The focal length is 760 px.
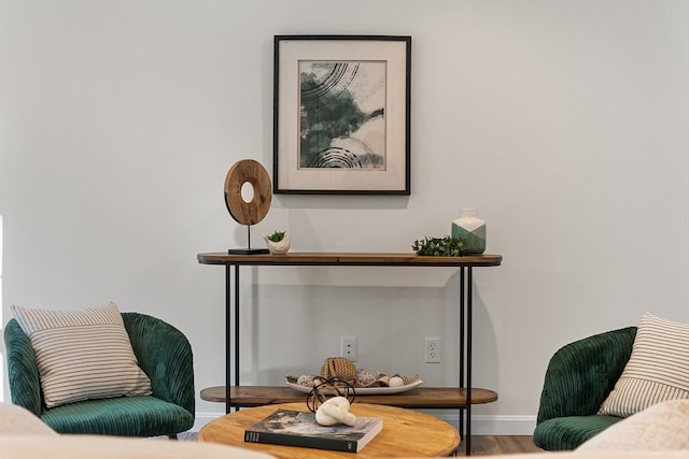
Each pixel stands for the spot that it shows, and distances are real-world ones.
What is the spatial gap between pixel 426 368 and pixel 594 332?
83 centimetres

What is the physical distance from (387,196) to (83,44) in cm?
165

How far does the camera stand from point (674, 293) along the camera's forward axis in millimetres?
3654

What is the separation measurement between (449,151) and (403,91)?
0.36m

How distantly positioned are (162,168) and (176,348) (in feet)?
3.72

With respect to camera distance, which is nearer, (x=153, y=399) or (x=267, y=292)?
(x=153, y=399)

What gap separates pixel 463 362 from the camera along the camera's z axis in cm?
363

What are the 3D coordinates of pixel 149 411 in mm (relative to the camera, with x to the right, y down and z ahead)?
(-675, 629, 2637)

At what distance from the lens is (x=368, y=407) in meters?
2.50

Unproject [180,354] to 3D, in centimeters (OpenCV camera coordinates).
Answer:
(-62, 47, 287)

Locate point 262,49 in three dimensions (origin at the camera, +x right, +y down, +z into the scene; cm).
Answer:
(-40, -87, 370)

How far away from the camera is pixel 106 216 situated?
12.1 ft

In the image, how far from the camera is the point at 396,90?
12.1 ft

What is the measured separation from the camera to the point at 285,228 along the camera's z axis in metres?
3.69

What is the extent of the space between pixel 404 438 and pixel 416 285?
61.8 inches

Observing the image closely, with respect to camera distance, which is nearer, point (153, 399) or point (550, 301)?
point (153, 399)

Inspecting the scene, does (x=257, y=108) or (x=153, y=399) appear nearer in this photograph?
(x=153, y=399)

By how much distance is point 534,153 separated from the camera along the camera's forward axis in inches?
145

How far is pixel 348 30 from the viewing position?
369 cm

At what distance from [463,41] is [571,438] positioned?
203cm

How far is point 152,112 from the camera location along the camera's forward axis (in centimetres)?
371
